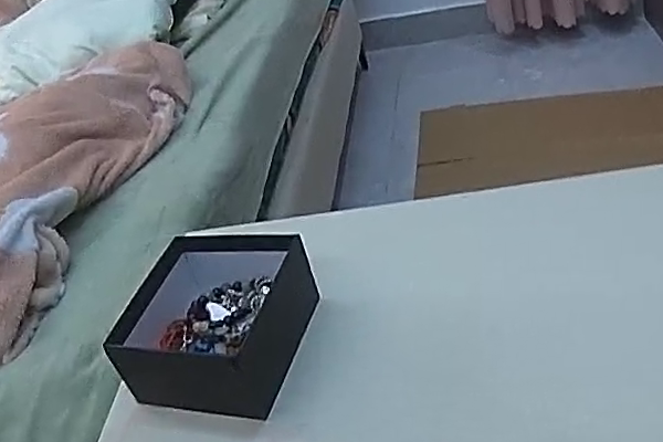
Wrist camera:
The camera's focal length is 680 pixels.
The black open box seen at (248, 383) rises 2.3 inches from the tabletop.
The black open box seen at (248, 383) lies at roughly 16.2 inches from the camera.
